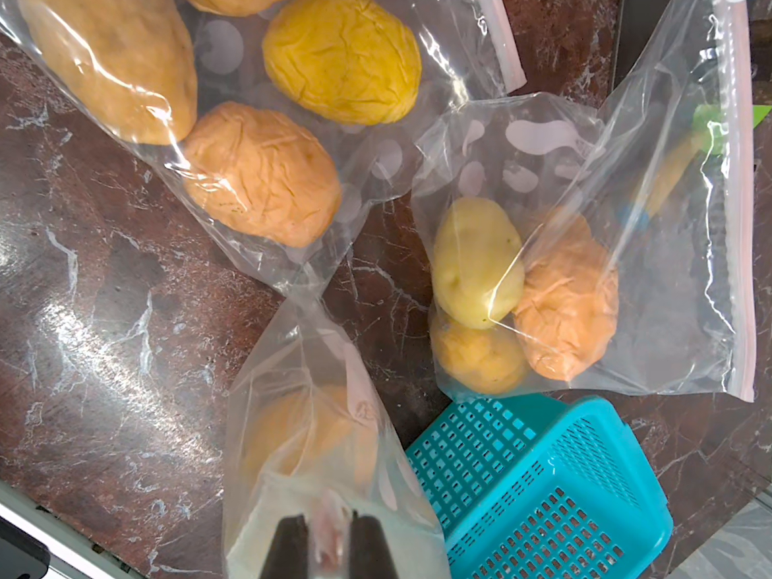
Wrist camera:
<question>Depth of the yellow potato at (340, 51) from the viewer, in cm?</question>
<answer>It's about 21.8 cm away.</answer>
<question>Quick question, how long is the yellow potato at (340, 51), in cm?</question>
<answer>My estimate is 8.3 cm.</answer>
